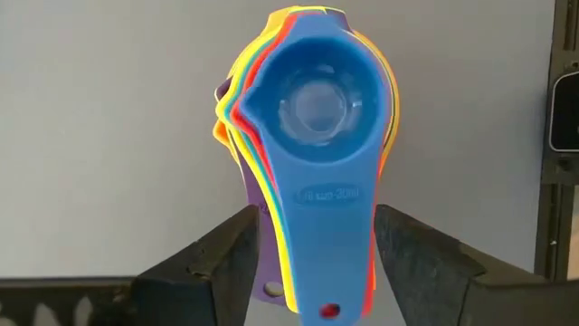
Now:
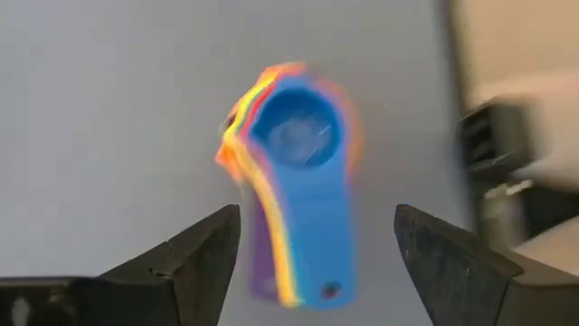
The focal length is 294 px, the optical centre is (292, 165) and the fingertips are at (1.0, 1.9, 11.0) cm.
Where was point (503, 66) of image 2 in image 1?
out of view
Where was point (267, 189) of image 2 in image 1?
[266, 186]
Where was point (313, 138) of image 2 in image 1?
[340, 111]
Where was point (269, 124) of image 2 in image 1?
[275, 93]
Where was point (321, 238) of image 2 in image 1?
[330, 250]
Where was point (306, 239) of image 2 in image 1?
[311, 251]
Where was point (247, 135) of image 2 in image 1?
[241, 112]
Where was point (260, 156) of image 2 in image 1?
[256, 143]
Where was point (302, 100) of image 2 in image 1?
[327, 54]
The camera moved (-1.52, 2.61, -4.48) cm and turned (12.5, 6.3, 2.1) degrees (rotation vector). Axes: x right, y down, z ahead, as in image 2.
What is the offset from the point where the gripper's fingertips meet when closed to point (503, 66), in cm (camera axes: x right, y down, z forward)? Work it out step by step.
In image 1: out of view, so can't triangulate
Depth by eye ≈ 25.0 cm
Right of the camera ≈ 18.2 cm
Down from the camera ≈ -8.5 cm
Offset = (right, down, depth) − fingertips = (18.2, -8.5, 25.0) − (1.0, 1.9, 11.0) = (17.2, -10.4, 14.0) cm
Between the fingers? no
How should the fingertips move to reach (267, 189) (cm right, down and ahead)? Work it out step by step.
In image 1: (266, 186)
Lens distortion: small
Corrected for the turn = (266, 186) rotated by (-12.5, -6.3, -2.1) degrees = (233, 255)
Disparity in y = 255 − 189 = 66 px
Pixels from centre = 255 − 165 = 90 px
Depth = (focal length × move down − pixels from centre × move ahead) / disparity = (294 × 2.61 − 90 × (-4.48)) / 66 = (767.34 − (-403.2)) / 66 = 1170.54 / 66 = 17.7 cm
Right of the camera = (x − centre x) × depth / focal length = (267 − 292) × 17.7 / 294 = -1.5 cm
Down from the camera = (y − centre y) × depth / focal length = (189 − 165) × 17.7 / 294 = 1.4 cm
Offset = (right, down, depth) − fingertips = (-1.5, 1.4, 17.7) − (1.0, 1.9, 11.0) = (-2.5, -0.5, 6.7) cm
Between the fingers? no
